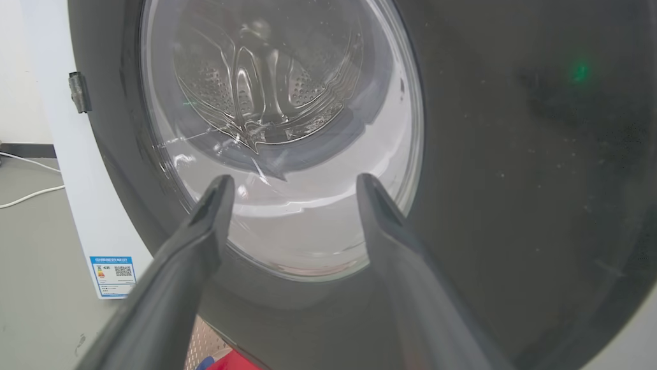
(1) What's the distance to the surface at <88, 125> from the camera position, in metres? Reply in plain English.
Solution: The surface at <88, 125> is at a depth of 0.379 m.
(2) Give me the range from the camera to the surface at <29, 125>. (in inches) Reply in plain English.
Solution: The depth of the surface at <29, 125> is 34.4 in.
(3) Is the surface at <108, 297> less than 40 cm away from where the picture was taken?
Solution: No
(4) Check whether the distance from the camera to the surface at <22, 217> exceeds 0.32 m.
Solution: Yes
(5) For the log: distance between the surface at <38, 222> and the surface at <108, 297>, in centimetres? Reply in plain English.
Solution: As the crow flies, the surface at <38, 222> to the surface at <108, 297> is 37.9 cm.
